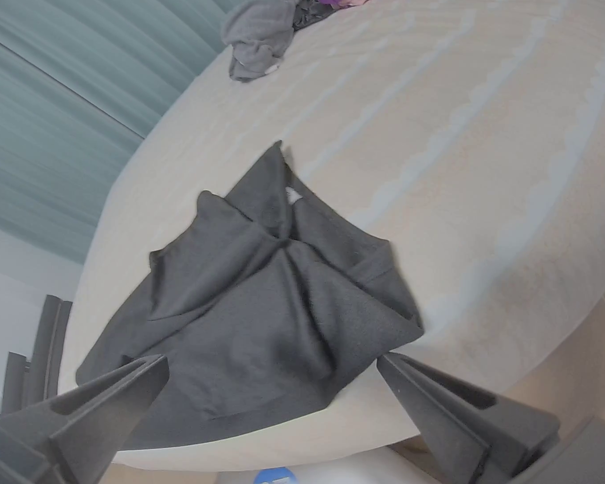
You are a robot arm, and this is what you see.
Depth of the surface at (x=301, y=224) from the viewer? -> 17.7 centimetres
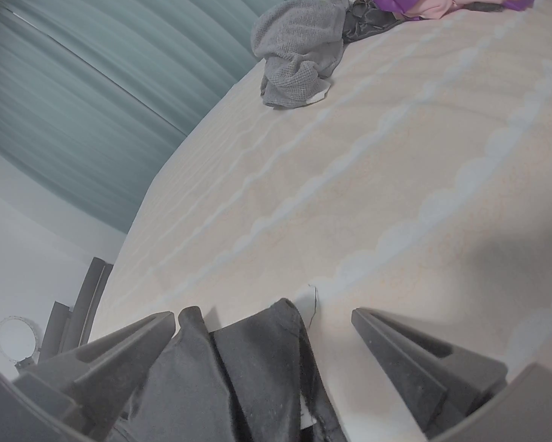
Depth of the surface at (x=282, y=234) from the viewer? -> 15.4 centimetres
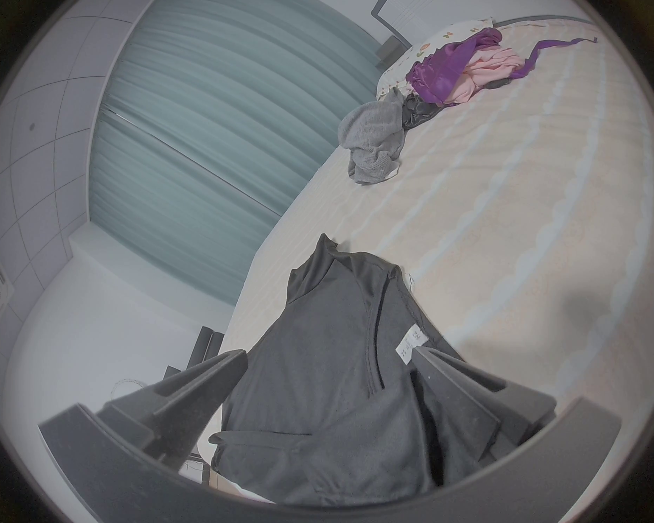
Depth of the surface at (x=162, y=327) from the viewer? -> 163.4 centimetres
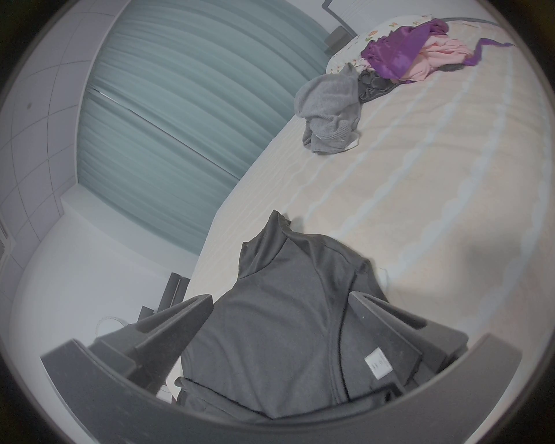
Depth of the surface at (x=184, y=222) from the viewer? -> 194.3 centimetres
